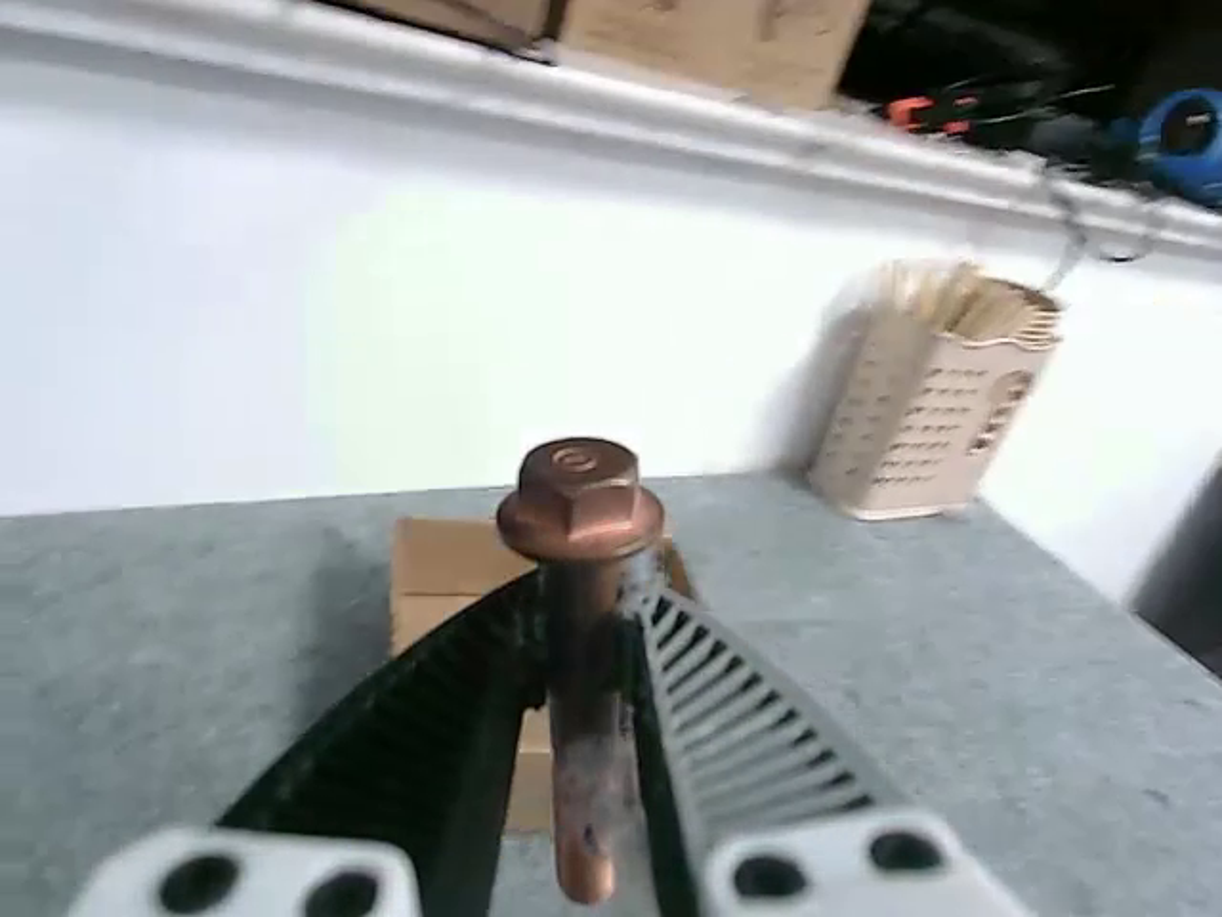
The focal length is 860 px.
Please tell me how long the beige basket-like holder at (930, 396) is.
21.0 cm
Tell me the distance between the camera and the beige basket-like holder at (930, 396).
62.8 cm
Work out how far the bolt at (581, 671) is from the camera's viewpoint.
11.4 cm
